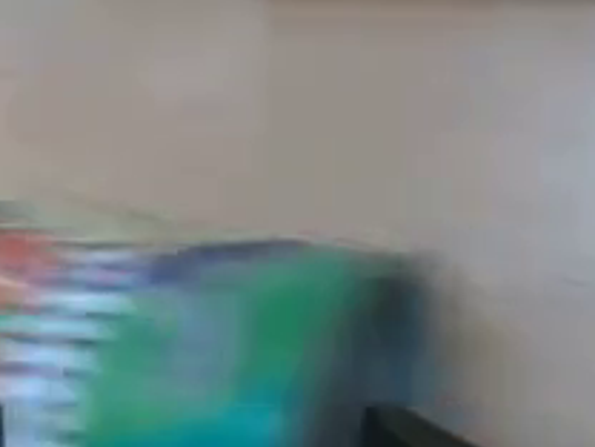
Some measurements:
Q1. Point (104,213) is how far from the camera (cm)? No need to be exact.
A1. 21 centimeters.

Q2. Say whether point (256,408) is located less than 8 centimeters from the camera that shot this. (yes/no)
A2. No.

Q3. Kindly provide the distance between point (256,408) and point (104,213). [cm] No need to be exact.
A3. 10 centimeters.

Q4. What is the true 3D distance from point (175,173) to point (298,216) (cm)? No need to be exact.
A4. 3 centimeters.

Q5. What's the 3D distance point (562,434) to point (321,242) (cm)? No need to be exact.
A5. 6 centimeters.

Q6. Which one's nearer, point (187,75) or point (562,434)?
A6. Point (562,434).

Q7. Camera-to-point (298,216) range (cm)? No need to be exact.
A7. 19 centimeters.

